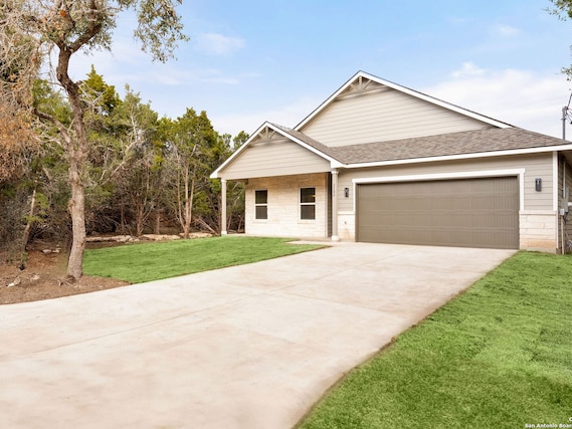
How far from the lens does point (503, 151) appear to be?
10146mm

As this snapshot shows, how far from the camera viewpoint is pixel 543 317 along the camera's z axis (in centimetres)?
411

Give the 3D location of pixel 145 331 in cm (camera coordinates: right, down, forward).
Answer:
(-152, 126, 381)

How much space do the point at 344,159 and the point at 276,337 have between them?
10.6 m

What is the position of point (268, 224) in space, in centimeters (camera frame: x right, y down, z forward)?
(-79, 46, 1632)

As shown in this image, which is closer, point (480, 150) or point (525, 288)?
point (525, 288)

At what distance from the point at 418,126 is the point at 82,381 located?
46.4 ft

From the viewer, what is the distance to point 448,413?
2.18 meters

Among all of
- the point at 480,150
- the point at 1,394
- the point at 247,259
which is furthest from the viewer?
the point at 480,150

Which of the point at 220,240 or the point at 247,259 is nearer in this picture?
the point at 247,259

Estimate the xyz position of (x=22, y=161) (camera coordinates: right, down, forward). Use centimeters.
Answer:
(-706, -143, 946)

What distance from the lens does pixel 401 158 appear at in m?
11.9

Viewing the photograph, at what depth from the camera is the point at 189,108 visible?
18.6 metres

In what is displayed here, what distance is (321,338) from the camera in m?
3.50

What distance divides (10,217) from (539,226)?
15.4m

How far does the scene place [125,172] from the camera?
667 inches

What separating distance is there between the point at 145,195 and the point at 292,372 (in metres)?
18.4

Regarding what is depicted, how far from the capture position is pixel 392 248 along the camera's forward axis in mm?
10834

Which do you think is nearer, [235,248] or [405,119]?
[235,248]

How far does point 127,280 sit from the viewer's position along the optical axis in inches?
272

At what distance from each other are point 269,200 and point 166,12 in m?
9.67

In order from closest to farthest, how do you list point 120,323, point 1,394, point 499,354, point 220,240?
point 1,394, point 499,354, point 120,323, point 220,240

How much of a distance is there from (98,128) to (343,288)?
15.9 metres
